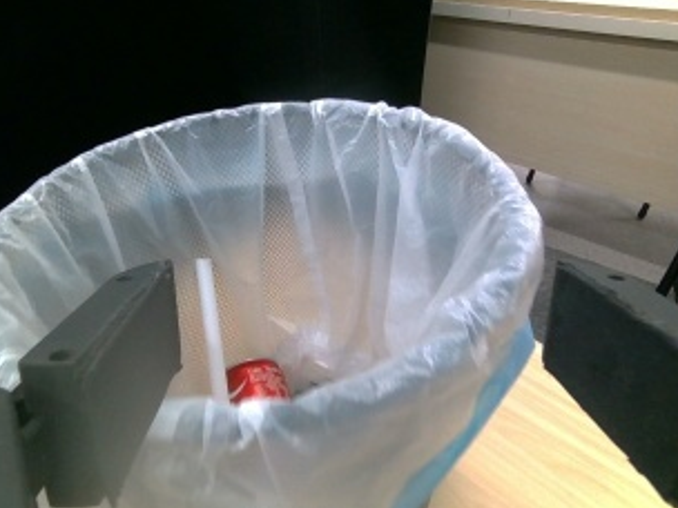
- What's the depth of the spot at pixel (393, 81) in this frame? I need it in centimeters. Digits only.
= 142.6
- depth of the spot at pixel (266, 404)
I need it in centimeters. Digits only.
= 12.9
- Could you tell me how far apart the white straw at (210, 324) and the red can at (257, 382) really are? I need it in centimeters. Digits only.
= 6.4
